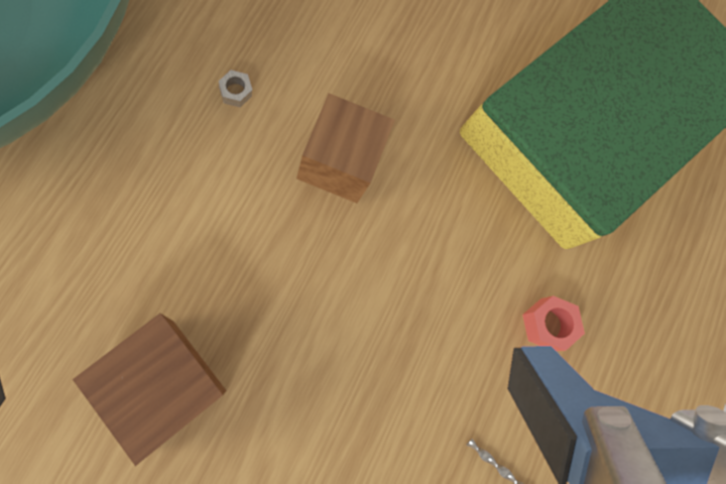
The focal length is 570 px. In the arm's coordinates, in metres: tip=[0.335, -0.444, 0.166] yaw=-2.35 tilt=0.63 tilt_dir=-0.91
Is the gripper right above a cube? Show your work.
Cube: pixel (149, 387)
Going straight down, the gripper lands at: (252, 369)
Offset right in the picture: about -0.033 m
Offset up in the picture: about -0.005 m
Picture right, in the arm's axes = (cos(yaw), sin(yaw)) = (cos(-2.35), sin(-2.35)) = (-0.703, -0.711)
Picture up, in the arm's axes = (-sin(yaw), cos(yaw)) = (0.711, -0.703)
Move = offset right * picture right + offset up * picture up = -0.033 * (-0.703, -0.711) + (-0.005) * (0.711, -0.703) = (0.020, 0.027) m
New position = tip + move = (0.335, -0.444) + (0.020, 0.027) = (0.355, -0.417) m
Distance to move = sqrt(0.020^2 + 0.027^2) = 0.034 m
Lined up (within 0.02 m)? 0.034 >= 0.02, so no
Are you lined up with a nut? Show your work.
Nut: pixel (238, 80)
Going straight down, the gripper lands at: (252, 369)
Offset right in the picture: about -0.005 m
Offset up in the picture: about 0.123 m
Picture right, in the arm's axes = (cos(yaw), sin(yaw)) = (cos(-2.35), sin(-2.35)) = (-0.703, -0.711)
Picture up, in the arm's axes = (-sin(yaw), cos(yaw)) = (0.711, -0.703)
Move = offset right * picture right + offset up * picture up = -0.005 * (-0.703, -0.711) + 0.123 * (0.711, -0.703) = (0.091, -0.083) m
New position = tip + move = (0.335, -0.444) + (0.091, -0.083) = (0.426, -0.527) m
Distance to move = sqrt(0.091^2 + (-0.083)^2) = 0.123 m
Lined up (within 0.02 m)? 0.123 >= 0.02, so no
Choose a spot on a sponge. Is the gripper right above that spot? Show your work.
Sponge: pixel (606, 115)
Going straight down, the gripper lands at: (252, 369)
Offset right in the picture: about 0.142 m
Offset up in the picture: about 0.097 m
Picture right, in the arm's axes = (cos(yaw), sin(yaw)) = (cos(-2.35), sin(-2.35)) = (-0.703, -0.711)
Picture up, in the arm's axes = (-sin(yaw), cos(yaw)) = (0.711, -0.703)
Move = offset right * picture right + offset up * picture up = 0.142 * (-0.703, -0.711) + 0.097 * (0.711, -0.703) = (-0.031, -0.169) m
New position = tip + move = (0.335, -0.444) + (-0.031, -0.169) = (0.304, -0.613) m
Distance to move = sqrt((-0.031)^2 + (-0.169)^2) = 0.172 m
Lined up (within 0.02 m)? 0.172 >= 0.02, so no
